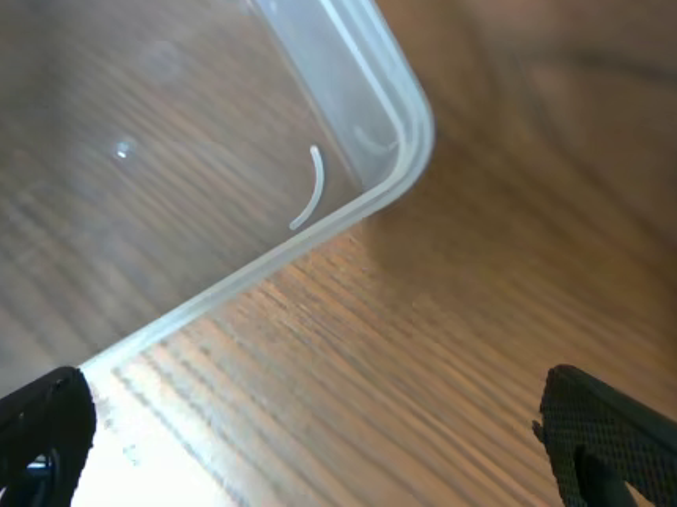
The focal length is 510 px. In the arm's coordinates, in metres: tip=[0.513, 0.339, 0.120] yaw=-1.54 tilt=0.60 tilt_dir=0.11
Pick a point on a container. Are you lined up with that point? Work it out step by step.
Container: at (117, 114)
Where the gripper would land if lowered straight down: (324, 351)
Gap right in the picture ≈ -0.099 m
Gap up in the picture ≈ 0.108 m
Picture right, in the arm's axes = (cos(yaw), sin(yaw)) = (cos(-1.54), sin(-1.54)) = (0.031, -1.000)
Picture up, in the arm's axes = (-sin(yaw), cos(yaw)) = (1.000, 0.031)
Move = gap right × picture right + gap up × picture up = -0.099 × (0.031, -1.000) + 0.108 × (1.000, 0.031) = (0.105, 0.102) m
Goal = tip + move = (0.513, 0.339) + (0.105, 0.102) = (0.618, 0.441) m
Length of the move = √(0.105² + 0.102²) = 0.146 m
Lined up (within 0.02 m)? 0.146 ≥ 0.02, so no
